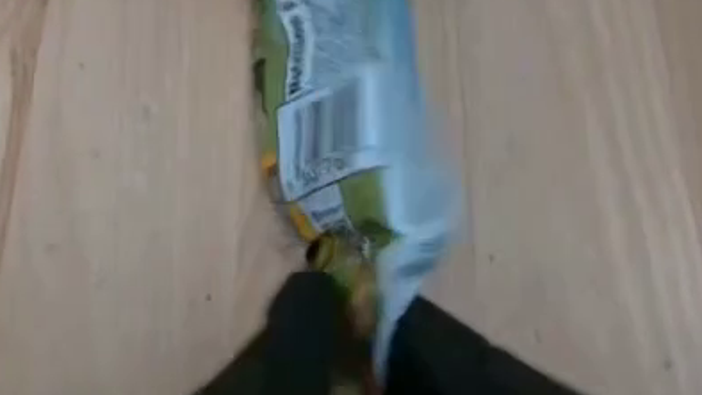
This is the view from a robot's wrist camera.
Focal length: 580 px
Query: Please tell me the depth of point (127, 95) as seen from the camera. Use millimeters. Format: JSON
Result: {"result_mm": 118}
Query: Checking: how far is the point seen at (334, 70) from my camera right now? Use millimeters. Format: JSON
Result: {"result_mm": 107}
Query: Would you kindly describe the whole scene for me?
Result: A wrapped package with green and pale blue-white areas, a barcode and some printed text lies on a light wood-grain surface. Dark gripper fingers reach in from the bottom of the view, at the package's lower end. The image is rather blurry, so the printed text is hard to read.
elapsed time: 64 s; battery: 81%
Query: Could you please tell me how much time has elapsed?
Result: The elapsed time is 64 seconds.
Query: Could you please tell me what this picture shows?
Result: It shows a blurry view of a green and pale blue-white package with a barcode, lying on a light wooden surface by dark gripper fingers.
